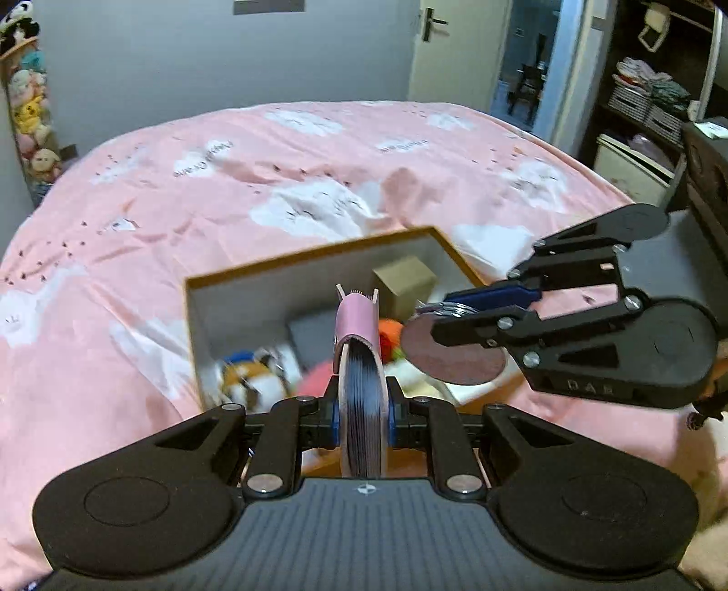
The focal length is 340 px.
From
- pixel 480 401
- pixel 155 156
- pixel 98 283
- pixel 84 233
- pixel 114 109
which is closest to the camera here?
pixel 480 401

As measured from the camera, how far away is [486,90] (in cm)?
218.7

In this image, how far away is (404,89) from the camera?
202.3cm

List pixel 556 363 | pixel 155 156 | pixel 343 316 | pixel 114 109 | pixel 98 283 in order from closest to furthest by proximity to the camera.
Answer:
1. pixel 556 363
2. pixel 343 316
3. pixel 98 283
4. pixel 155 156
5. pixel 114 109

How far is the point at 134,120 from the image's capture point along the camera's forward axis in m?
1.440

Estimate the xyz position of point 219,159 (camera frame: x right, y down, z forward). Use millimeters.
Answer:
(-343, -341, 696)

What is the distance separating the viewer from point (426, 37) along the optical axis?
5.616ft

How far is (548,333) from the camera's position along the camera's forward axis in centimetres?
13.3

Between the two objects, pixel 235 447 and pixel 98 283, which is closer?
pixel 235 447

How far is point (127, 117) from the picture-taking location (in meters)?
1.406

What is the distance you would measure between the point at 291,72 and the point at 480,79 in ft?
4.711

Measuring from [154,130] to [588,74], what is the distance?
235.0cm

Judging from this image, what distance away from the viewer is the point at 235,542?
0.043m

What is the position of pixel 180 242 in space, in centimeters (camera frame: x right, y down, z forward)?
(-29.5, -9.8, 47.8)

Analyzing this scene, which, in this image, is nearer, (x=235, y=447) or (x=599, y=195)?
(x=235, y=447)

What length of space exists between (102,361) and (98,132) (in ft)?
6.751

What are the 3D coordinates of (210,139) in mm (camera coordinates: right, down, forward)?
(-391, -417, 722)

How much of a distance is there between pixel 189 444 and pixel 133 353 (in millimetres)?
290

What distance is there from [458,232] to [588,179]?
67.5 centimetres

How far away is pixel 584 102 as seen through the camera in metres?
1.547

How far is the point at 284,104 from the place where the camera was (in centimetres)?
104.1

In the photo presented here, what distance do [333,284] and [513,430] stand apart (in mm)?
341
